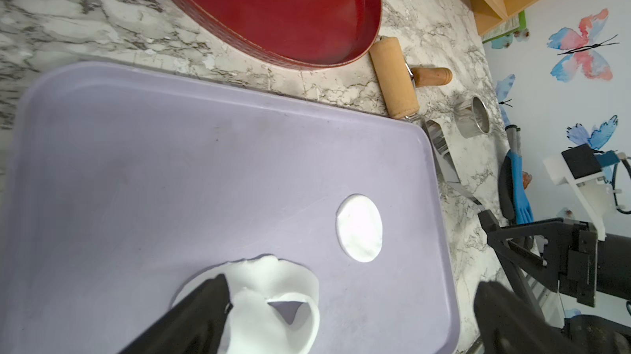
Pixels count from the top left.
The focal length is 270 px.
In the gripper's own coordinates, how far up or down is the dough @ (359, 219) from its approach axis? Go 10.4 centimetres down.
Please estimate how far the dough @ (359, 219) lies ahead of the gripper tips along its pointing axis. Looks like 15.2 centimetres.
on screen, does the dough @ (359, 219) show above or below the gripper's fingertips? In the image, the dough @ (359, 219) is above the gripper's fingertips.
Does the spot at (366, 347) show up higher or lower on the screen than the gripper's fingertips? In the picture, the spot at (366, 347) appears lower than the gripper's fingertips.
